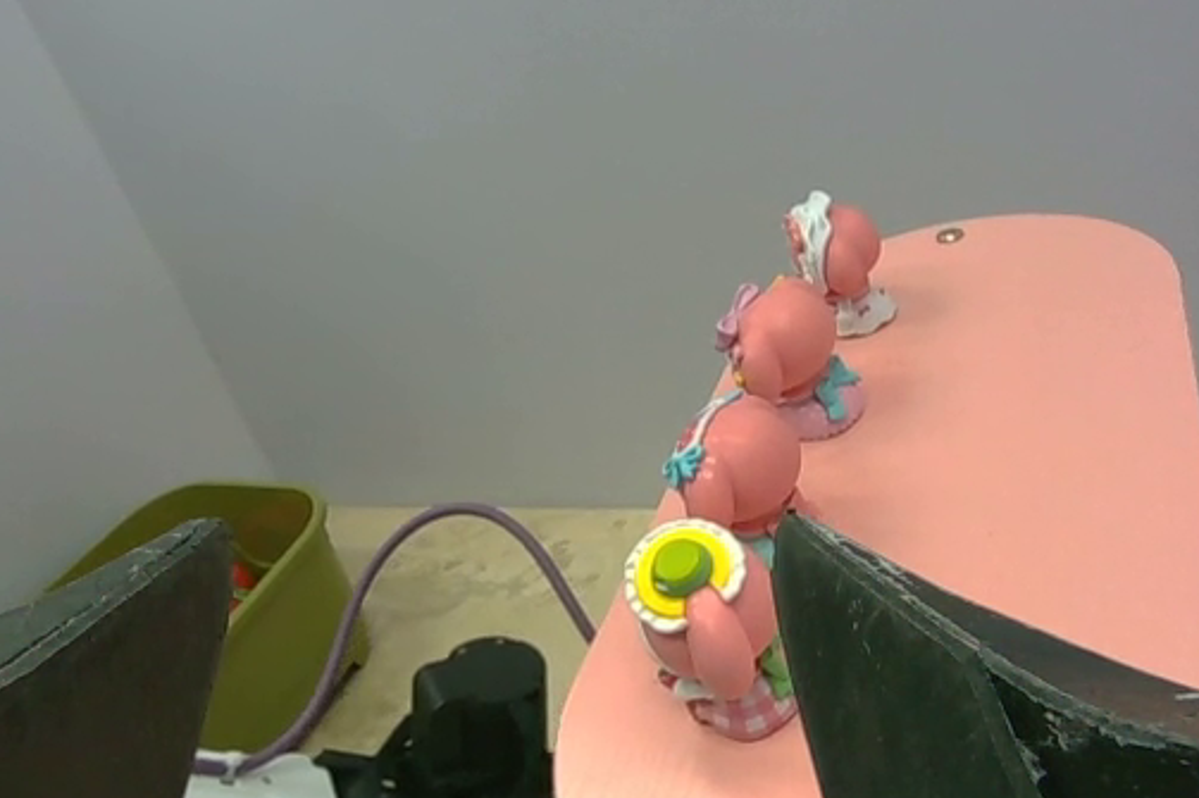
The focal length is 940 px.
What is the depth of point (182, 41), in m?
0.878
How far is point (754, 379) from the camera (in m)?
0.344
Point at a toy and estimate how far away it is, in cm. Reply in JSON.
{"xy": [833, 237], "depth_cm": 38.8}
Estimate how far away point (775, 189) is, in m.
0.720
